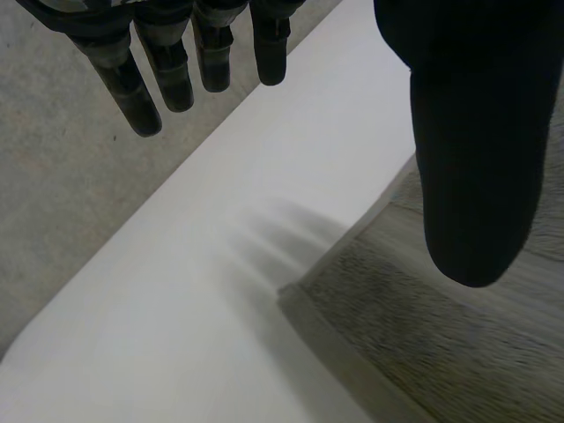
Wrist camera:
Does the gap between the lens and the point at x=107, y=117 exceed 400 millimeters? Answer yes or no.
Yes.
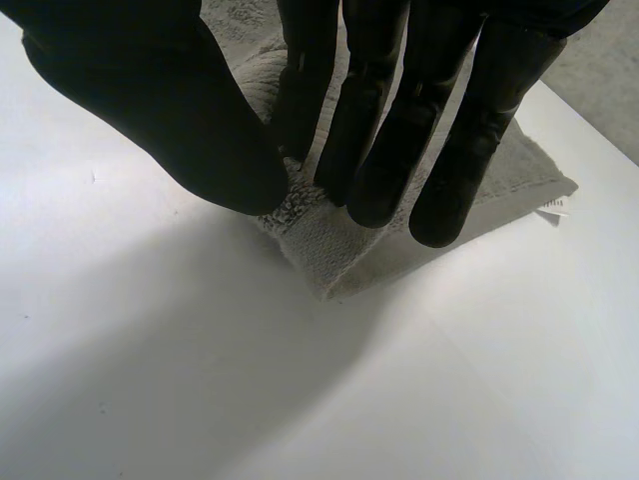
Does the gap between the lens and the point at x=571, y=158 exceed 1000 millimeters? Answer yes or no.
No.
